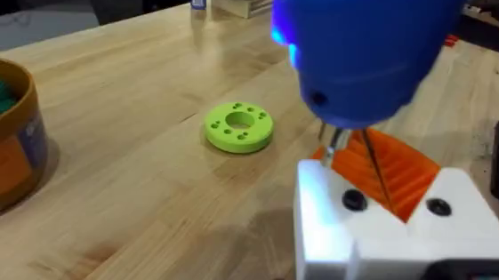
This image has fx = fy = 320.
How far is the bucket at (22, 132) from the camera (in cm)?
30.0
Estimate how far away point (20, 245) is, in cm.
27.3
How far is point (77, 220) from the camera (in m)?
0.300
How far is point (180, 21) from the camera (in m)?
0.693
